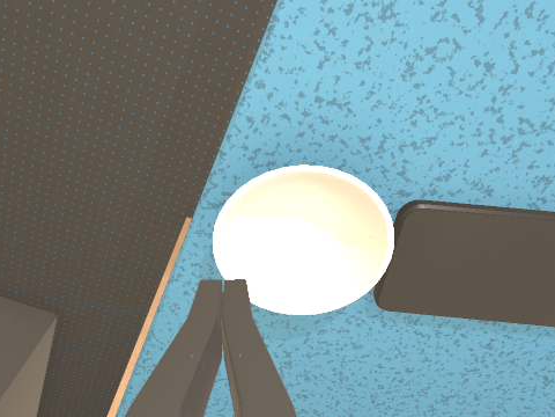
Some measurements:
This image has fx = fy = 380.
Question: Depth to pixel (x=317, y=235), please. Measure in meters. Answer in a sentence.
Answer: The distance between the lens and pixel (x=317, y=235) is 0.209 m.

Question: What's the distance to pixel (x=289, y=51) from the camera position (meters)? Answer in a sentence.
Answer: From the lens, pixel (x=289, y=51) is about 0.167 m away.

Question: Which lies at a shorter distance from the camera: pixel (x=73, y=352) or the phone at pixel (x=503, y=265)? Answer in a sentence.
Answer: Comparing pixel (x=73, y=352) and the phone at pixel (x=503, y=265), the smaller distance from the camera belongs to the phone at pixel (x=503, y=265).

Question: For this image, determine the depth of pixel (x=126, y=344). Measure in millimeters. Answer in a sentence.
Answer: The camera sees pixel (x=126, y=344) at a depth of 1321 mm.

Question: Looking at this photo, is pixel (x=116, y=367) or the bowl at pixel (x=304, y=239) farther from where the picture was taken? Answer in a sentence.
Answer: Comparing how far pixel (x=116, y=367) and the bowl at pixel (x=304, y=239) are from the camera, the farther is pixel (x=116, y=367).

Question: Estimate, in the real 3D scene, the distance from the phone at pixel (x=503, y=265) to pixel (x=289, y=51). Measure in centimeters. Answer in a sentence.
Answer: The distance of the phone at pixel (x=503, y=265) from pixel (x=289, y=51) is about 16.1 cm.

